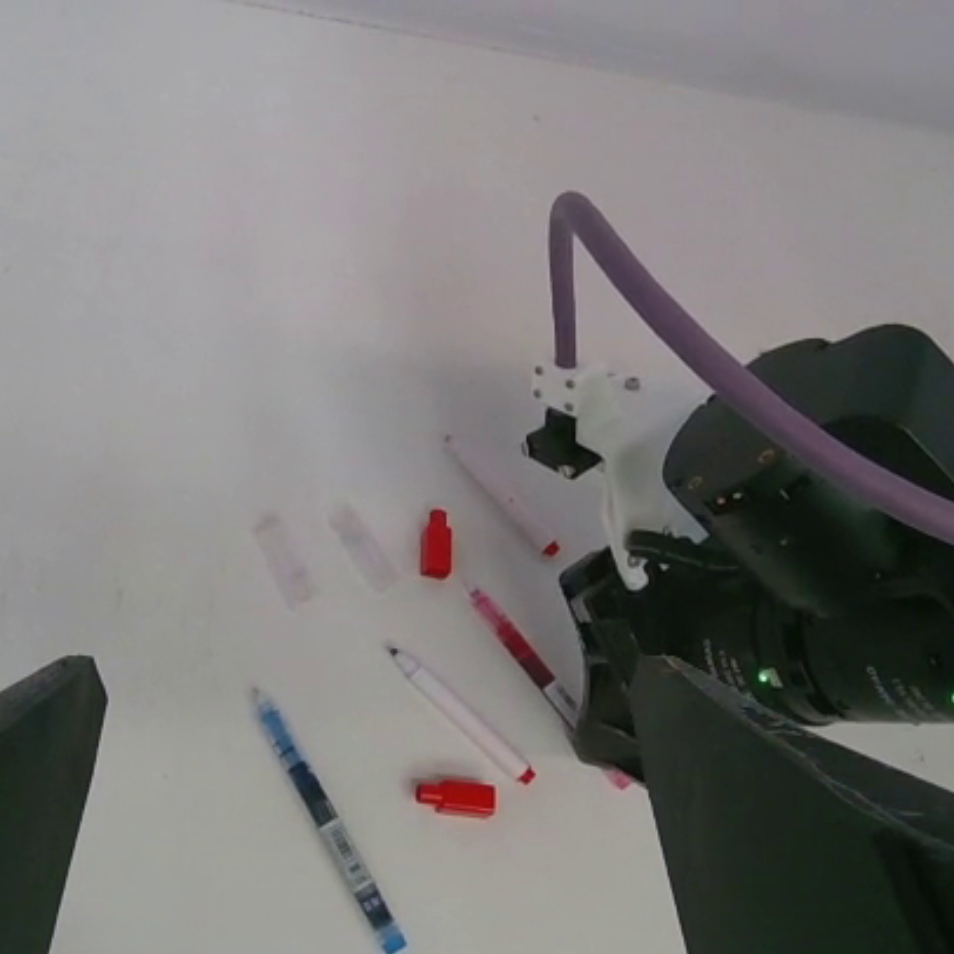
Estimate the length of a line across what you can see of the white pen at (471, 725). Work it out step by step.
True span ≈ 8.7 cm
Edge pixels: (388, 647), (529, 779)
Span in the image = sqrt((529 - 388)^2 + (779 - 647)^2) = 193 px
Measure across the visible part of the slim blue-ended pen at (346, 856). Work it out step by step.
True span ≈ 12.4 cm
Edge pixels: (254, 689), (398, 951)
Span in the image = sqrt((398 - 254)^2 + (951 - 689)^2) = 299 px
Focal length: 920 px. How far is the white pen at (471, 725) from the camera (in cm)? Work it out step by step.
Depth = focal length * true span / span in the image = 920 * 8.7 / 193 = 41.5 cm
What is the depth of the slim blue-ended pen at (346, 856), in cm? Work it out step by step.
Depth = focal length * true span / span in the image = 920 * 12.4 / 299 = 38.2 cm
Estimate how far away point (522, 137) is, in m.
0.619
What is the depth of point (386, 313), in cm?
51.9
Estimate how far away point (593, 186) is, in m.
0.614
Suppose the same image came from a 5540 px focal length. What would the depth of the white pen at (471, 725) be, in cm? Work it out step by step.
Depth = focal length * true span / span in the image = 5540 * 8.7 / 193 = 249.7 cm
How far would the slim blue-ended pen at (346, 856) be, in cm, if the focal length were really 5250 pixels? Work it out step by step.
Depth = focal length * true span / span in the image = 5250 * 12.4 / 299 = 217.7 cm
